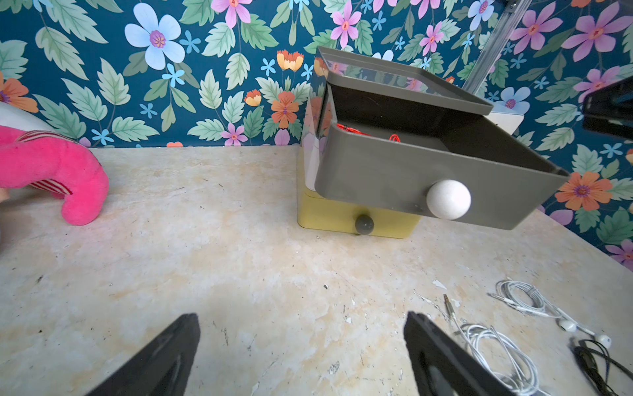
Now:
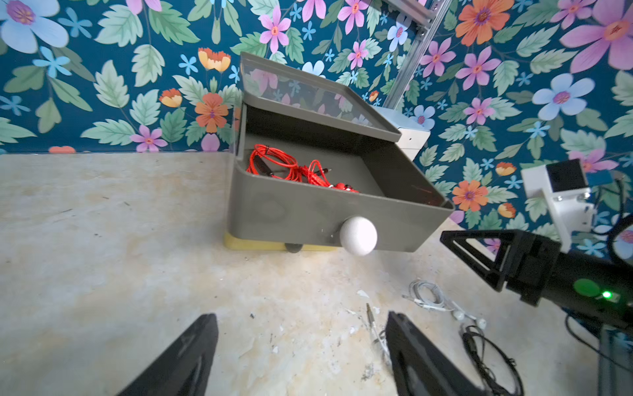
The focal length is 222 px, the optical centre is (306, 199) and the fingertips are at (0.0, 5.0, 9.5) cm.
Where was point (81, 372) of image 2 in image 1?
[197, 306]
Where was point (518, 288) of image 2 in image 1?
out of view
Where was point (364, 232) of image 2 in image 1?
[458, 192]
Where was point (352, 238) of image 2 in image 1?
[443, 198]
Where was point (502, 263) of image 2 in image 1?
out of view
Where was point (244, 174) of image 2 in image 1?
[337, 130]
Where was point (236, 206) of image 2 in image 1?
[328, 162]
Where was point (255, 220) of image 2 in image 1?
[345, 177]
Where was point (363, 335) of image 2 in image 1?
[441, 324]
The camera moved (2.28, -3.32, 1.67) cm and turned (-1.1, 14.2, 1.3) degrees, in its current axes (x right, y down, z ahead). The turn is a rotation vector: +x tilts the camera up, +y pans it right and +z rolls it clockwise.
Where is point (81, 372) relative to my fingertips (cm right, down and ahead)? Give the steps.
Same point in image 1: (197, 306)
Lens distortion: small
Without the rotation = (197, 306) rotated by (1.1, -14.2, -1.3) degrees = (122, 322)
Disparity in y = 322 - 372 = -50 px
Pixels from centre = 322 - 199 = 123 px
Depth = (focal length * move down - pixels from centre * move ahead) / disparity = (222 * (-3.32) - 123 * 1.67) / (-50) = (-737.04 - 205.41) / (-50) = -942.45 / (-50) = 18.8 cm
Right of the camera ≈ -19.2 cm
Down from the camera ≈ 13.9 cm
Offset = (right, down, depth) - fingertips = (-19.2, 13.9, 18.8) - (0.0, 5.0, 9.5) = (-19.2, 8.9, 9.3) cm
Is that point where the fingertips would close? no
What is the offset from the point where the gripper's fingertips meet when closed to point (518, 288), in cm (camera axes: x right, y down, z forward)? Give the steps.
Same point in image 1: out of view, so can't triangulate
Depth ≈ 22.7 cm
Right of the camera ≈ 21.9 cm
Down from the camera ≈ 8.6 cm
Offset = (right, down, depth) - fingertips = (21.9, 8.6, 22.7) - (0.0, 5.0, 9.5) = (21.9, 3.6, 13.2) cm
Is that point where the fingertips would close? no
